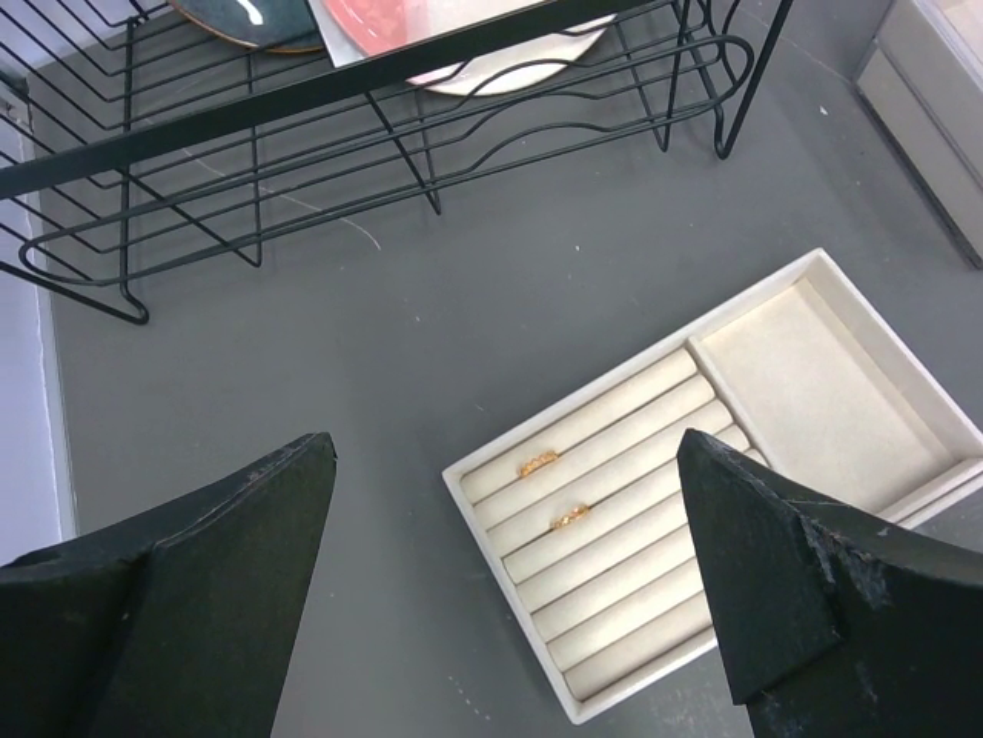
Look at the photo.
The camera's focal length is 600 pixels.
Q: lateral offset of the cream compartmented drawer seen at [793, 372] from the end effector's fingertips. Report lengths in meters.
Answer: 0.153 metres right
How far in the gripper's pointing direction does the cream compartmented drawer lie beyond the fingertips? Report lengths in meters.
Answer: About 0.121 metres
